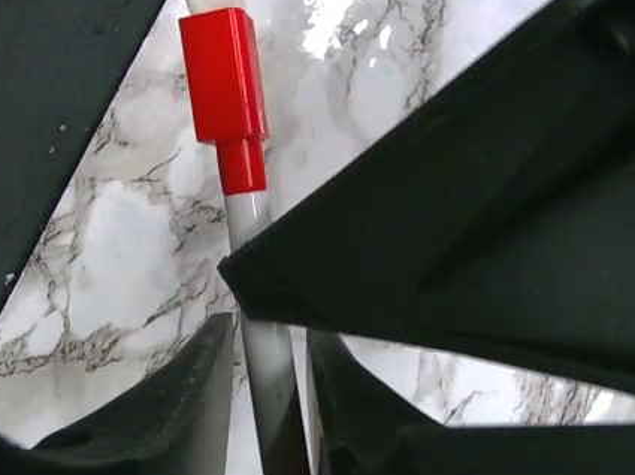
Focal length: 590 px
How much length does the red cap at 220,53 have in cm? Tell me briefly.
Roughly 3.3 centimetres at its longest.

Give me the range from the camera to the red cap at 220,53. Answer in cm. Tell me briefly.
10.7 centimetres.

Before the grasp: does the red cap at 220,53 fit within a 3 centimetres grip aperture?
yes

